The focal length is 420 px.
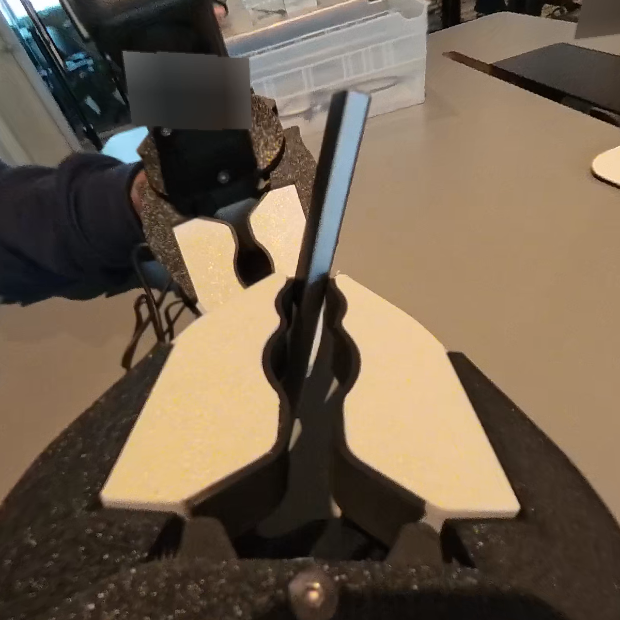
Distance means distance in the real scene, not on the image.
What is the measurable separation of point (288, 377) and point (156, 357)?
0.061m

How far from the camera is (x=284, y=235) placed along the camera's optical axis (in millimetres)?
199

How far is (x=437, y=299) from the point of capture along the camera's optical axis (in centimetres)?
25.7

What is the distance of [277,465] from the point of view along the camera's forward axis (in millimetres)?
73

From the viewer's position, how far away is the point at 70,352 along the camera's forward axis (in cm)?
31.3

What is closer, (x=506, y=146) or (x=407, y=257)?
(x=407, y=257)

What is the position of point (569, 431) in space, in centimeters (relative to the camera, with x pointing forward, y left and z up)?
(18.0, -11.1, -5.2)

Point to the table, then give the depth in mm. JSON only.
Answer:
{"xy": [511, 291], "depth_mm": 247}

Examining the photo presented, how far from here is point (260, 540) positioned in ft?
0.584

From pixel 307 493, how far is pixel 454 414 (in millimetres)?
128

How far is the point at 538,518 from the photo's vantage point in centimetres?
6.4

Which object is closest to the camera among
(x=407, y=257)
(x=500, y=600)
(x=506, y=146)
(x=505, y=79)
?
(x=500, y=600)

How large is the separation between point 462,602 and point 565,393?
173mm

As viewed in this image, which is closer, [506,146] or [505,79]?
[506,146]

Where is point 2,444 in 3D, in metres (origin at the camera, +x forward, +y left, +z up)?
(0.259, 0.191, -0.084)

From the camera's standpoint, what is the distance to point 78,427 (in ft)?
0.244

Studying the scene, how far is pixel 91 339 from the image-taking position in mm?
318

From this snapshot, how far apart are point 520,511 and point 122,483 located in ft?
0.204
